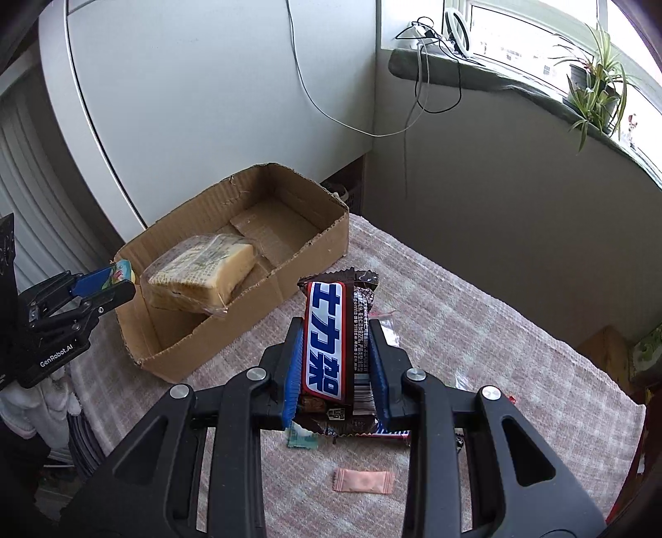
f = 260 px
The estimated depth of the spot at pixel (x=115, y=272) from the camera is 16 cm.
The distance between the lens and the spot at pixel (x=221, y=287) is 20 cm.
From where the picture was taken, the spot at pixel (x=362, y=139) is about 64 cm away.
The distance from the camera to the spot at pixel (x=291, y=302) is 26 cm.
